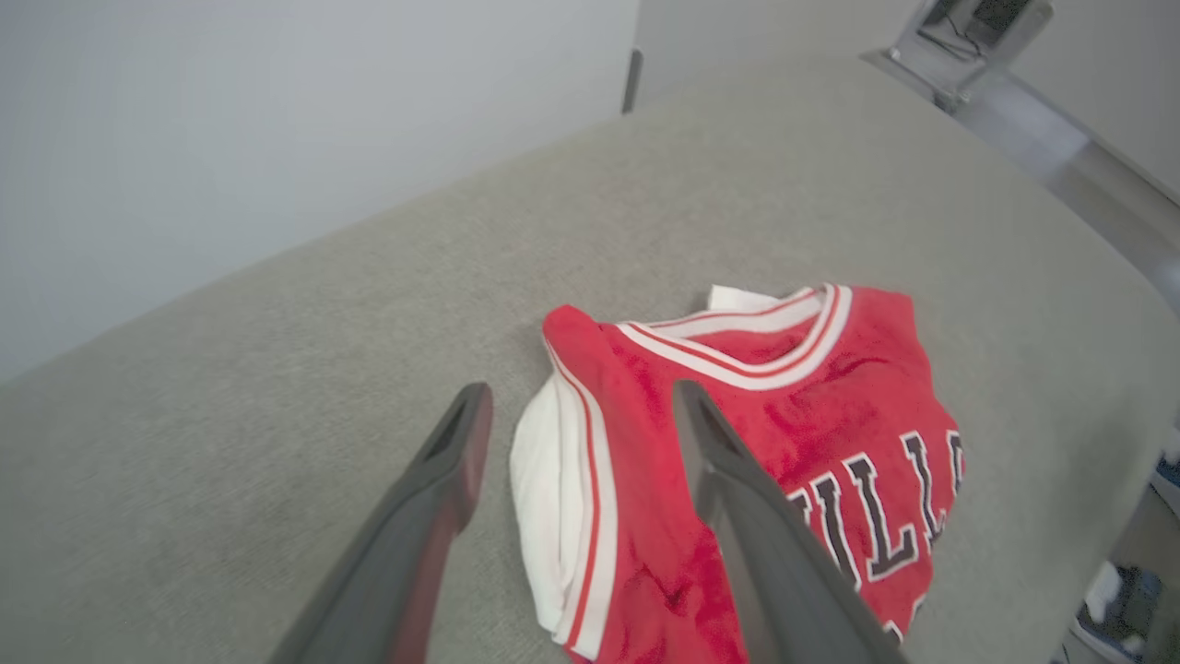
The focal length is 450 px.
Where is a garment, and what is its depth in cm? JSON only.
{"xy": [808, 365], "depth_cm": 25.8}
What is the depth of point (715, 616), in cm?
17.8
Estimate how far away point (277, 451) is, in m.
0.229
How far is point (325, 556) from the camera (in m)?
0.207
